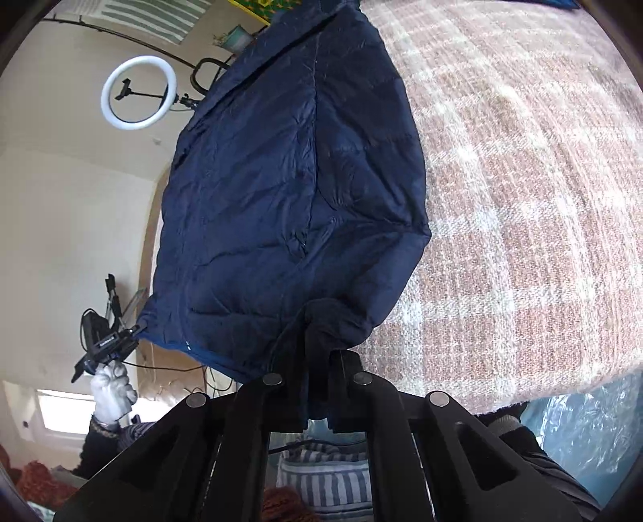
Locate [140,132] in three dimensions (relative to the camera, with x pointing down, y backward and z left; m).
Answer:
(-1.279, -1.644, 1.673)

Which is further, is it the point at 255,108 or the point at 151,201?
the point at 151,201

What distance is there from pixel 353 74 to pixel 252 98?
16.1cm

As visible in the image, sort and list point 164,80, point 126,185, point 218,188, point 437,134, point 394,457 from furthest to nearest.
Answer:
point 126,185 > point 164,80 > point 218,188 > point 437,134 > point 394,457

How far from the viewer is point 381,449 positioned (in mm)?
44

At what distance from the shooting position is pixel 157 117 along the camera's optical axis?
21.62 inches

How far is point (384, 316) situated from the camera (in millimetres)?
122

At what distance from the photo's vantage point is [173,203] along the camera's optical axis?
420 millimetres

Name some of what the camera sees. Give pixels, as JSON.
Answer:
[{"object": "ring light", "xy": [136, 92]}]

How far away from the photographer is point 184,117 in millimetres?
1598

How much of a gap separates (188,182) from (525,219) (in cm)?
44.1

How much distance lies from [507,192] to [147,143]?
2.758 metres

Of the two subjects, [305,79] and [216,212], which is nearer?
[305,79]

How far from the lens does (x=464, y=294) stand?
0.332ft

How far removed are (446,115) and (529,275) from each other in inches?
4.07

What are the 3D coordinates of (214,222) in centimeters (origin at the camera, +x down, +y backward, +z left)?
(-4.9, -25.1, 11.1)

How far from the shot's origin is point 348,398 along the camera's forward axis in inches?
2.72

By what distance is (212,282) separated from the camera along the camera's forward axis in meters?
0.220
